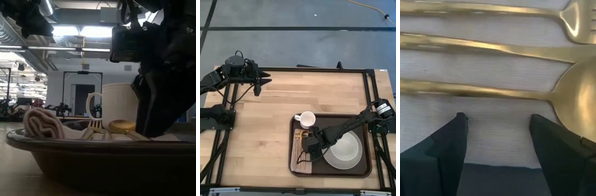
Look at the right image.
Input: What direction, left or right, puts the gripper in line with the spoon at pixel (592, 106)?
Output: Right, as far as I can tell.
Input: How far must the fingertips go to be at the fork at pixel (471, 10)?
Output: About 0.072 m from the fork at pixel (471, 10).
